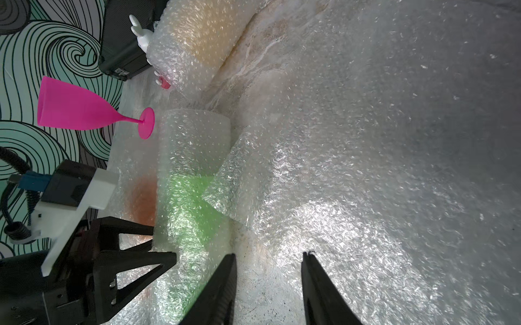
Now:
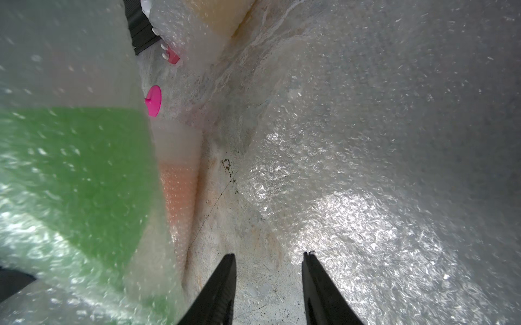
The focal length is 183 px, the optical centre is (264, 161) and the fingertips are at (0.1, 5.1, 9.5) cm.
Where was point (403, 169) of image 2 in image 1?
[360, 180]
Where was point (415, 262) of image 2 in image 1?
[373, 255]
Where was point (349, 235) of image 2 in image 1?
[323, 237]
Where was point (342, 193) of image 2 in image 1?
[316, 201]
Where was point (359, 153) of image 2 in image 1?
[327, 168]
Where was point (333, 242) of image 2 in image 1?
[311, 244]
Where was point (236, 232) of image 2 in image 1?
[227, 242]
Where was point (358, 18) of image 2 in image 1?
[322, 58]
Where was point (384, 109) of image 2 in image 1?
[344, 132]
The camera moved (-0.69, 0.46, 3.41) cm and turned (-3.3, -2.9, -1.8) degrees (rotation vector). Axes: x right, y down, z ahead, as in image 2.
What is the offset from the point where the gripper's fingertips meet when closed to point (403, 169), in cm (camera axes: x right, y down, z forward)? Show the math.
Same point in image 1: (360, 180)
Lens distortion: small
Without the rotation = (360, 180) rotated by (3.3, 2.9, 1.8) degrees = (371, 173)
Shift in x = 371 - 403 = -32 px
Pixels from centre = 371 - 264 = 107 px
Depth = (focal length * move right - pixels from centre * move ahead) / shift = (183 * (-0.69) - 107 * 3.41) / (-32) = (-126.27 - 364.87) / (-32) = -491.14 / (-32) = 15.3 cm
Right of the camera = (x - centre x) * depth / focal length = (403 - 264) * 15.3 / 183 = 11.6 cm
Down from the camera = (y - centre y) * depth / focal length = (169 - 161) * 15.3 / 183 = 0.7 cm
From the fingertips = (right, down, depth) - fingertips = (11.6, 0.7, 15.3) - (0.1, 5.1, 9.5) = (11.5, -4.4, 5.8) cm
If I closed now, would that point be between the fingertips? no
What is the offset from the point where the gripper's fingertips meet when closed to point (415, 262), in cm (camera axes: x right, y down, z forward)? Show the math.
Same point in image 1: (373, 255)
Lens distortion: small
Without the rotation = (373, 255) rotated by (3.3, 2.9, 1.8) degrees = (380, 248)
Shift in x = 380 - 415 = -35 px
Pixels from centre = 380 - 264 = 116 px
Depth = (focal length * move right - pixels from centre * move ahead) / shift = (183 * (-0.69) - 116 * 3.41) / (-35) = (-126.27 - 395.56) / (-35) = -521.83 / (-35) = 14.9 cm
Right of the camera ~ 12.3 cm
Down from the camera ~ 7.8 cm
From the fingertips = (right, down, depth) - fingertips = (12.3, 7.8, 14.9) - (0.1, 5.1, 9.5) = (12.2, 2.7, 5.4) cm
If I closed now, would that point be between the fingertips? no
